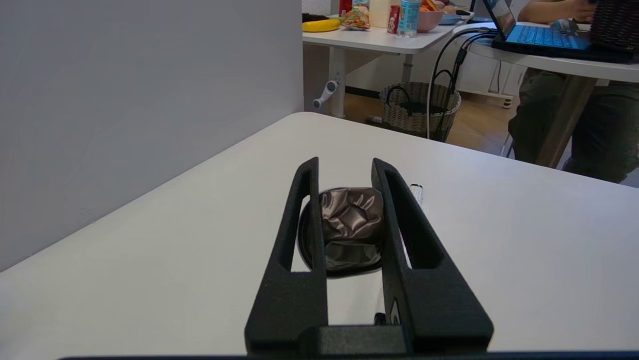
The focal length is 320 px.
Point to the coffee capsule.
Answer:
[351,220]

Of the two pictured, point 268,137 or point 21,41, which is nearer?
point 21,41

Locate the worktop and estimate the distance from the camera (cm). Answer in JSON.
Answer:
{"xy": [524, 240], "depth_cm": 26.8}

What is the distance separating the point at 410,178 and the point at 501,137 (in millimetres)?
1835

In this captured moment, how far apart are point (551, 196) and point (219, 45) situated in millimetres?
380

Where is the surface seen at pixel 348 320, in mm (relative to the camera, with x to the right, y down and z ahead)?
(15, 87, 207)

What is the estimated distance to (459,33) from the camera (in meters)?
0.915

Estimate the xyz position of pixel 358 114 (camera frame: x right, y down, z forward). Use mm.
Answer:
(227, -469, 2168)

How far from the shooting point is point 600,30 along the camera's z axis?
667 millimetres

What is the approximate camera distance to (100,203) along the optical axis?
0.943 ft

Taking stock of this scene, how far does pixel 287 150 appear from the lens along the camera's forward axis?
0.408 m

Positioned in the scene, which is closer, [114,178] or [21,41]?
[21,41]

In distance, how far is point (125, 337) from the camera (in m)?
0.198

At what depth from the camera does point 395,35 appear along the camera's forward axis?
43.77 inches

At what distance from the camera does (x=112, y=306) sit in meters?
0.217

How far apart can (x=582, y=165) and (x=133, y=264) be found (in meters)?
1.516

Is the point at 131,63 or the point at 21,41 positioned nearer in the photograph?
the point at 21,41

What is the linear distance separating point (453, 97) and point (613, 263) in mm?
1429

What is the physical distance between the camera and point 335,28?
1196 millimetres
